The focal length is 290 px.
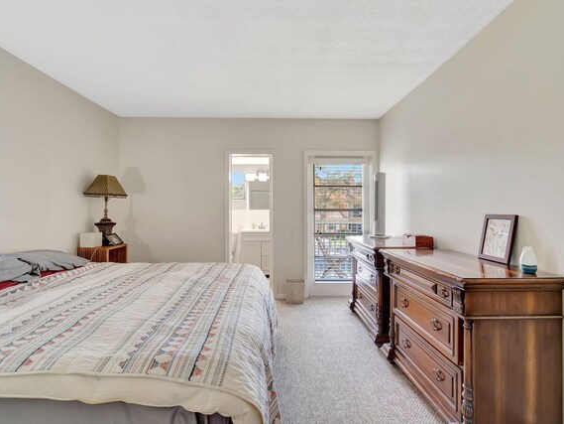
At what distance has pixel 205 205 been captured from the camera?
408 cm

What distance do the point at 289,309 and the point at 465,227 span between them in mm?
2260

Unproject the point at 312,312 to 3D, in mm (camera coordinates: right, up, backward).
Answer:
(379, -1230, -3584)

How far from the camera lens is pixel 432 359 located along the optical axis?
1.85 m

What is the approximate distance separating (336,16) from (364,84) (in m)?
1.17

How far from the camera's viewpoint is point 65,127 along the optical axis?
3.08 meters

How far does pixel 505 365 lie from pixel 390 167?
2.65 meters

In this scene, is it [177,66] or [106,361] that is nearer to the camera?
[106,361]

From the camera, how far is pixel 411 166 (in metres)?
3.13

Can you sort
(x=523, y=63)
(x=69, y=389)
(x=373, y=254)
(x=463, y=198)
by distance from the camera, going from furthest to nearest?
1. (x=373, y=254)
2. (x=463, y=198)
3. (x=523, y=63)
4. (x=69, y=389)

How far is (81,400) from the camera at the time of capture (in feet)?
3.34

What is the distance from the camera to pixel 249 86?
302cm

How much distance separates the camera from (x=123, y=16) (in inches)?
76.0

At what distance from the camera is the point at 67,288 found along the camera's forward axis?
198 cm

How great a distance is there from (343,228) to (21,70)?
3853 mm

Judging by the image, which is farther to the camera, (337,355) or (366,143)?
(366,143)

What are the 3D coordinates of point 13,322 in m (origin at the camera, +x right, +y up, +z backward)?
(-1.27, -0.52, -1.39)

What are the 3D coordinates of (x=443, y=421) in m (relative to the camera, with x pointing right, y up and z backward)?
(0.97, -1.26, -1.75)

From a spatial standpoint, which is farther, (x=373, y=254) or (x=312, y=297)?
(x=312, y=297)

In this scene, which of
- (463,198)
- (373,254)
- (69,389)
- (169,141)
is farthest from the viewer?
(169,141)

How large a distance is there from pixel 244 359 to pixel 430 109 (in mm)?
2695

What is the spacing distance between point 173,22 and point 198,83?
980mm

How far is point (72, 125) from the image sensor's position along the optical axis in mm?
3188
